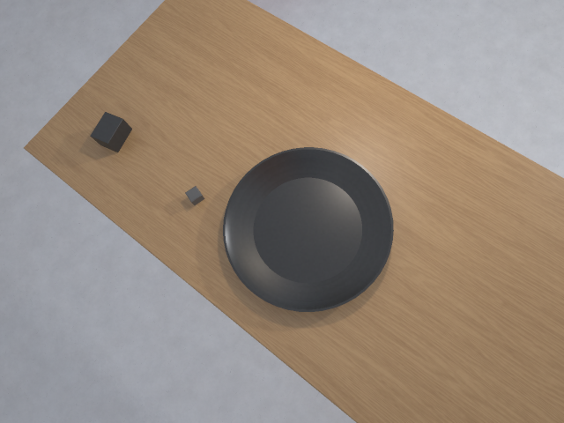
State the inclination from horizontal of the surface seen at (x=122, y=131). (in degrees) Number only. 89
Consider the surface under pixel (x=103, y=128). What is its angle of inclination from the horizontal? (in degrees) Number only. 0
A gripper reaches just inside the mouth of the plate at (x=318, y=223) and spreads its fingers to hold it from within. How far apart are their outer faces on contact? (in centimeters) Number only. 26.6
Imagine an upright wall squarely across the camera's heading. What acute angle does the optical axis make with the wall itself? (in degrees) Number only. 18
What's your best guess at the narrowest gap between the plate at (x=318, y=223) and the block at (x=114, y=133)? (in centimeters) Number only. 24.1
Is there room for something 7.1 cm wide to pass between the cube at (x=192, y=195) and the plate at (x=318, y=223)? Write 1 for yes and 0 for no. 0
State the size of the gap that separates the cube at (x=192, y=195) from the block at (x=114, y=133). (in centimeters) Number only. 16.5
